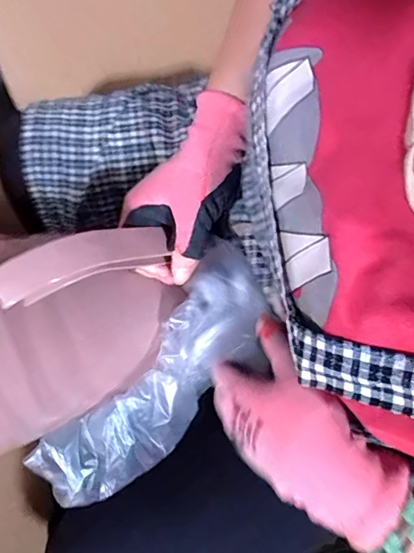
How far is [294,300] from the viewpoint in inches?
10.40

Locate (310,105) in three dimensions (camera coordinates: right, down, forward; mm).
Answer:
(52, -86, 240)

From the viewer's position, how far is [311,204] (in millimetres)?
238

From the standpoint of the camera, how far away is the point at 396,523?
0.785 feet

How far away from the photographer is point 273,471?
10.96 inches

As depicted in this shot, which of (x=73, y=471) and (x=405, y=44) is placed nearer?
(x=405, y=44)

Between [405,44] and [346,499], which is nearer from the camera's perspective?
[405,44]

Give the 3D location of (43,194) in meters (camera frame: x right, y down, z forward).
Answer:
(-0.153, -0.076, 0.431)

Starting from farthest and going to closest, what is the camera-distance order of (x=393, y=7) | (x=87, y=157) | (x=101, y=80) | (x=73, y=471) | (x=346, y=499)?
(x=101, y=80), (x=87, y=157), (x=73, y=471), (x=346, y=499), (x=393, y=7)

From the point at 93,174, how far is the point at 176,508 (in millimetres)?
287

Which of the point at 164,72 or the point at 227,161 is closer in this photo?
the point at 227,161

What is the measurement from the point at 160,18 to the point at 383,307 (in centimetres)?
50.1

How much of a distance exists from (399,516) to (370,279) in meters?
0.12

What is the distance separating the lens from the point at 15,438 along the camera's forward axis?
11.56 inches

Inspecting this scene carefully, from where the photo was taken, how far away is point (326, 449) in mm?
256

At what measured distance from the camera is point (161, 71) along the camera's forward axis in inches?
23.58

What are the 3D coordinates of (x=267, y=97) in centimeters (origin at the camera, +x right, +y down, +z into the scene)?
(3.4, -10.0, 26.5)

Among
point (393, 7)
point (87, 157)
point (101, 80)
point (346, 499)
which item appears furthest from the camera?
point (101, 80)

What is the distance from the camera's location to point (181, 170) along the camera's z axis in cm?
33.2

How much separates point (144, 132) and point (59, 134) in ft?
0.25

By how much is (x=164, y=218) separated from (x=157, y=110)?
0.484 ft

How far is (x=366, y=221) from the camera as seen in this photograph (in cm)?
22.2

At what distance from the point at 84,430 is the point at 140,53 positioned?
0.46 metres
